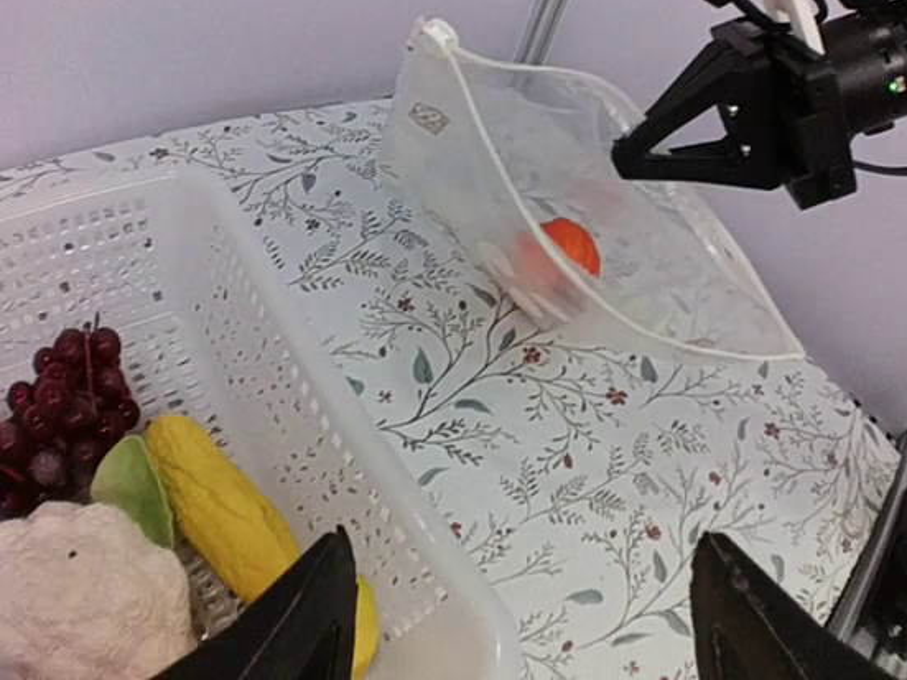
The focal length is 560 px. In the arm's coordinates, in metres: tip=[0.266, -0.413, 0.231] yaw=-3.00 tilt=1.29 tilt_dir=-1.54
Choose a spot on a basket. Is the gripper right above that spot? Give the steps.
Basket: pixel (155, 252)
Spot straight below the gripper: (375, 675)
Offset right in the picture: about -0.195 m
Offset up in the picture: about 0.213 m
Picture right, in the arm's axes = (cos(yaw), sin(yaw)) = (cos(-3.00), sin(-3.00)) = (-0.990, -0.141)
Picture up, in the arm's axes = (-sin(yaw), cos(yaw)) = (0.141, -0.990)
Move = offset right * picture right + offset up * picture up = -0.195 * (-0.990, -0.141) + 0.213 * (0.141, -0.990) = (0.223, -0.183) m
New position = tip + move = (0.266, -0.413) + (0.223, -0.183) = (0.489, -0.596) m
Distance to move = sqrt(0.223^2 + (-0.183)^2) = 0.288 m
Lined up (within 0.02 m)? 0.288 >= 0.02, so no
